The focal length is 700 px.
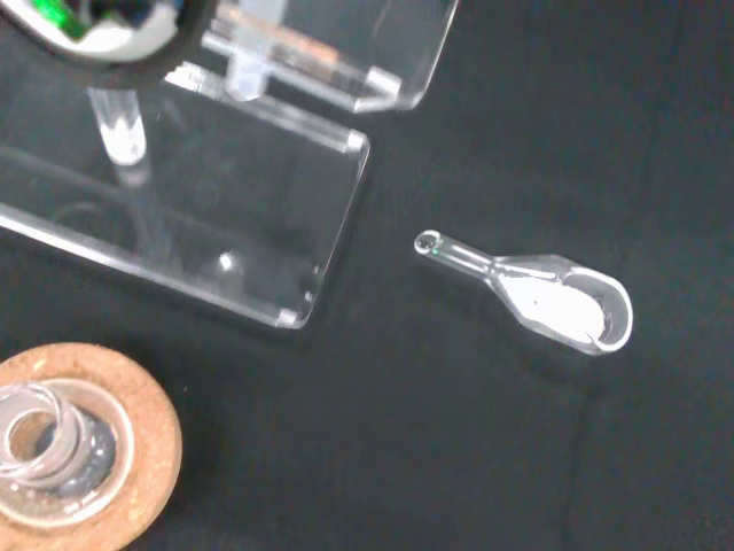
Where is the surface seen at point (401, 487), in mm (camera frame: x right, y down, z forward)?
(13, 88, 295)

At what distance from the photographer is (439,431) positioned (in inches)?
11.99

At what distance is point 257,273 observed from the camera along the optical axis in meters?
0.307

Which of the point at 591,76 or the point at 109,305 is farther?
the point at 591,76

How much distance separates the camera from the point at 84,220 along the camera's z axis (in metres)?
0.298

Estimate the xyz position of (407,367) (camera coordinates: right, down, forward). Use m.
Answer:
(0.017, 0.040, 0.309)

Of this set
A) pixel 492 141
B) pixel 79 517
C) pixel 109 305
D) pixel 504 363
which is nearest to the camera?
pixel 79 517

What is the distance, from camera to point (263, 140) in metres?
0.324

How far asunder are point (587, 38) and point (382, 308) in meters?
0.190

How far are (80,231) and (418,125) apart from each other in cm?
16.2

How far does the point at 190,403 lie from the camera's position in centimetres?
28.7

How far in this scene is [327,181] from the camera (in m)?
0.325

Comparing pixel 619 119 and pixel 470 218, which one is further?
pixel 619 119

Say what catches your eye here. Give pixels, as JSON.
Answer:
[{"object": "cork ring", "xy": [103, 442]}, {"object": "small glass scoop", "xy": [539, 295]}]

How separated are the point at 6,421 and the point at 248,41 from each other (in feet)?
0.437

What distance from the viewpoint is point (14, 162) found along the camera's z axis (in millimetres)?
299

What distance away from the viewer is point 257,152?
322 millimetres

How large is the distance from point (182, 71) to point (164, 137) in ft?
0.112
